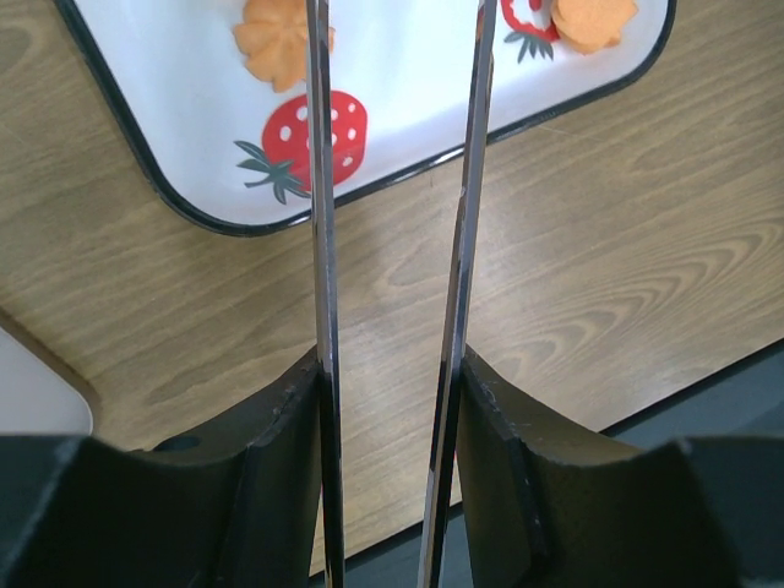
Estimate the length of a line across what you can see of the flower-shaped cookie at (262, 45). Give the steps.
Physical span ~ 3.0 cm
Endpoints: (238, 45), (305, 45)
Span in the image = 305 - 238 = 67 px
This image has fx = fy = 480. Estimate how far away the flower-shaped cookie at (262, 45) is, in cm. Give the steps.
Depth = focal length * physical span / span in the image = 480 * 3.0 / 67 = 21.5 cm
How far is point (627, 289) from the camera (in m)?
0.282
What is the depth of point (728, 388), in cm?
31.0
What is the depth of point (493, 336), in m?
0.269
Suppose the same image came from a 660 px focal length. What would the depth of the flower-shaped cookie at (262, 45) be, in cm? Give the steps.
Depth = focal length * physical span / span in the image = 660 * 3.0 / 67 = 29.6 cm
